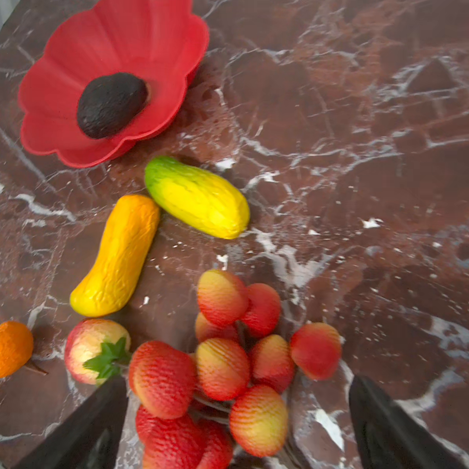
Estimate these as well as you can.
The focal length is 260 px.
Query: Do you disagree or agree: the gripper isn't to the left of the dark avocado at (113, 98) in the wrist camera image.
(A) agree
(B) disagree
Result: A
Query: Which way, left or right, should the robot turn its wrist to bring the dark avocado at (113, 98) to the middle of the picture?
(A) right
(B) left
Result: B
